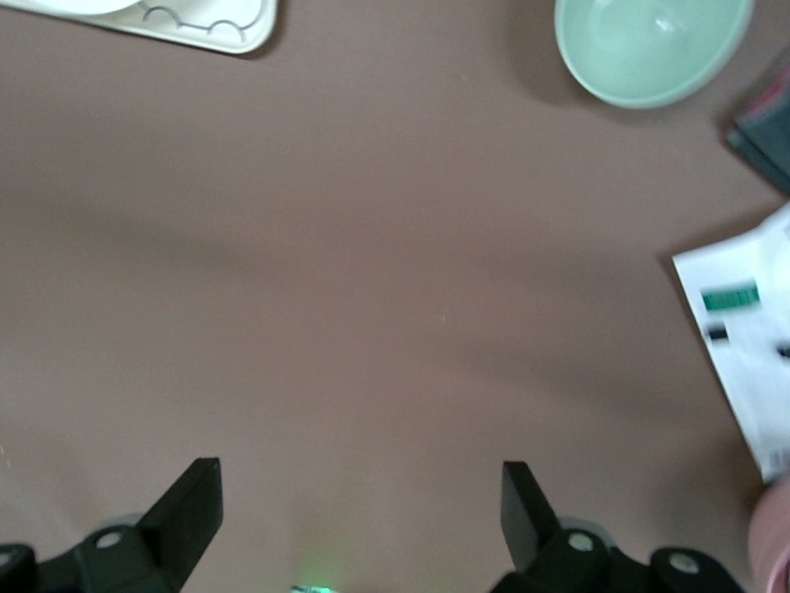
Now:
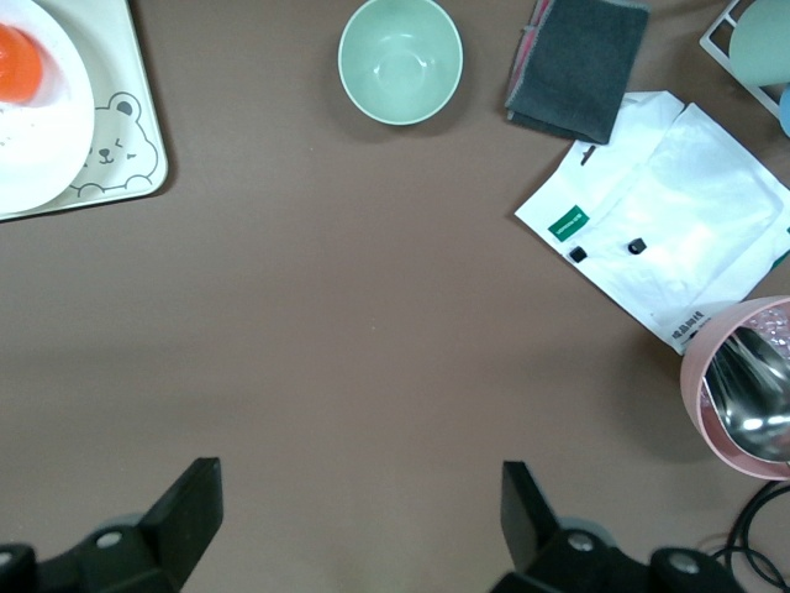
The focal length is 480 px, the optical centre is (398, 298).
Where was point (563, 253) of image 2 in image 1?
[700, 324]
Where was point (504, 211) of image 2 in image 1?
[658, 250]
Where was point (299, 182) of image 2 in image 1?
[430, 113]
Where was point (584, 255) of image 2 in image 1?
[724, 335]
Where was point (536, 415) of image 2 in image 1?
[575, 474]
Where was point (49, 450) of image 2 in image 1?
[30, 306]
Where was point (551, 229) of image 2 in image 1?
[704, 291]
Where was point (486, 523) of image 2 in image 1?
[471, 550]
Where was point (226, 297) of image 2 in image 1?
[286, 217]
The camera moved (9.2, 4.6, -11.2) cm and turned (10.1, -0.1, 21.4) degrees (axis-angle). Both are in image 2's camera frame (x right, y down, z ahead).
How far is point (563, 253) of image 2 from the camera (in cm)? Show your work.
In image 1: (700, 324)
Lens distortion: small
Without the rotation = (700, 324) rotated by (-10.1, 0.1, -21.4) degrees = (707, 294)
Parallax in x = 707 - 563 = 144 px
Pixels from centre = 707 - 398 = 309 px
Depth = (focal length · move right - pixels from centre · move ahead) / parallax = (480 · 9.2 - 309 · (-11.2)) / 144 = (4416 - (-3460.8)) / 144 = 7876.8 / 144 = 54.7 cm
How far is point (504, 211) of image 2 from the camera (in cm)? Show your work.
In image 1: (658, 250)
Lens distortion: small
Without the rotation = (658, 250) rotated by (-10.1, 0.1, -21.4) degrees = (635, 243)
Parallax in x = 635 - 504 = 131 px
Pixels from centre = 635 - 398 = 237 px
Depth = (focal length · move right - pixels from centre · move ahead) / parallax = (480 · 9.2 - 237 · (-11.2)) / 131 = (4416 - (-2654.4)) / 131 = 7070.4 / 131 = 54.0 cm
